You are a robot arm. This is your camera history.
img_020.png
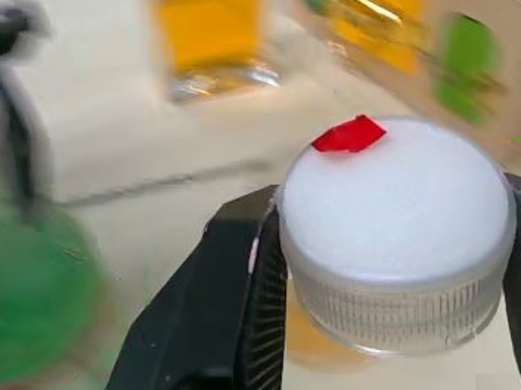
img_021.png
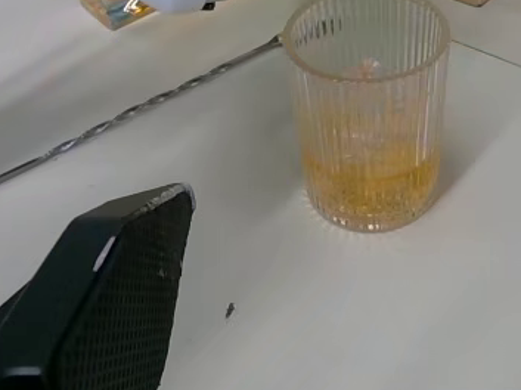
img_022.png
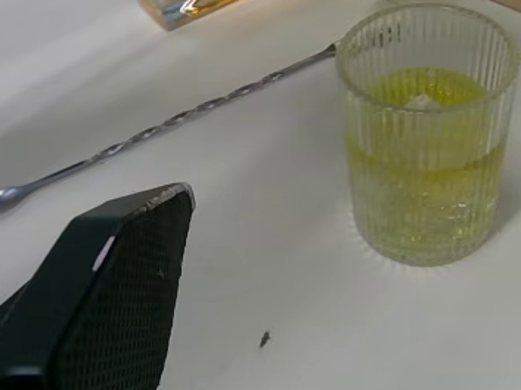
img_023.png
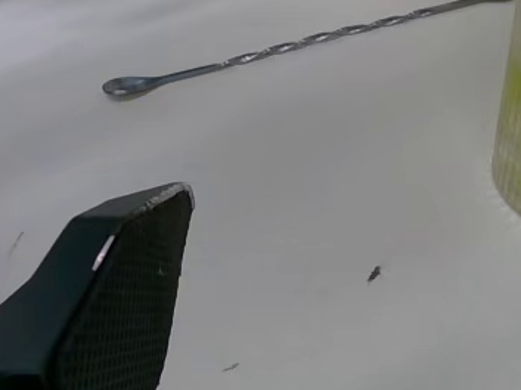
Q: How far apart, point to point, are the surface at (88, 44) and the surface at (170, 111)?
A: 9.0 centimetres
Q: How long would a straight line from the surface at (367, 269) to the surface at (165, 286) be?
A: 14.9 centimetres
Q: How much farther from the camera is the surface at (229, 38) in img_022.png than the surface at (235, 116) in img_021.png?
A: 5.4 centimetres
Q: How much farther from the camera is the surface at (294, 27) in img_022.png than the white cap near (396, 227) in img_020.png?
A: 32.6 centimetres
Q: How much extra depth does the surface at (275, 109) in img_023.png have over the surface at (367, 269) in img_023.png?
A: 6.6 centimetres
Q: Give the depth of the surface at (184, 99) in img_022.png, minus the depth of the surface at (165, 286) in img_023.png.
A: 27.7 centimetres
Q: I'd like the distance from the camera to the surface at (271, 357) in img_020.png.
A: 7.6 centimetres
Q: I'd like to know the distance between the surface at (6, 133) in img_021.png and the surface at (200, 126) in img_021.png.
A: 11.9 centimetres
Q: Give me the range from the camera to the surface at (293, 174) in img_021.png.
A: 31.5 centimetres
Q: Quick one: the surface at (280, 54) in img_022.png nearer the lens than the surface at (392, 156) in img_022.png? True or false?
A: false
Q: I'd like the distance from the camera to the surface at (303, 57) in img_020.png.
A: 52.8 centimetres
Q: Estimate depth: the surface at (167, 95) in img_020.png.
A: 47.4 centimetres
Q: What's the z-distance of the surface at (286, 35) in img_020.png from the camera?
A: 55.6 centimetres
